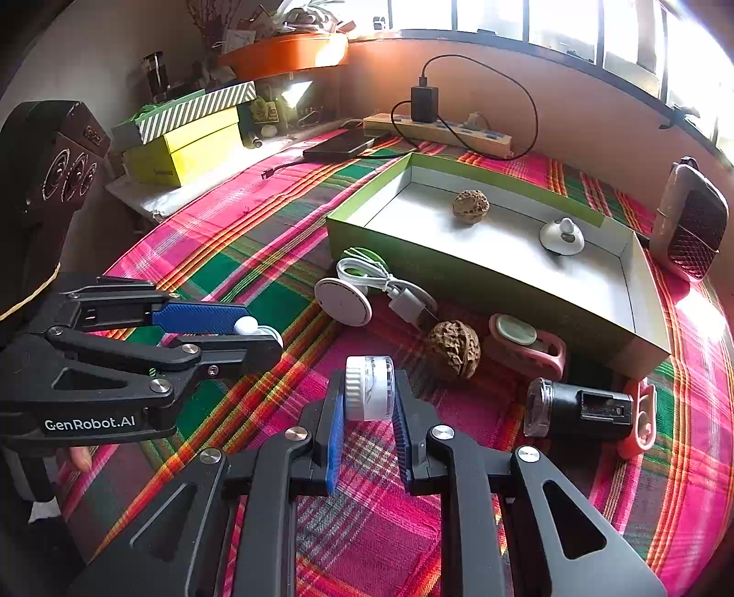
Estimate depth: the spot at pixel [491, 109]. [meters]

0.395 meters

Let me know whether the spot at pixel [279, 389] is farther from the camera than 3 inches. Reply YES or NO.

YES

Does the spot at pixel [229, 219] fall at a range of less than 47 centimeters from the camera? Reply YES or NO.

YES

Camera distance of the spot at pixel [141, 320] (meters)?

0.118 meters

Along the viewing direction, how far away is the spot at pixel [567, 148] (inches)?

14.0 inches

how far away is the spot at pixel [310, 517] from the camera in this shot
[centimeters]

9.6 centimeters

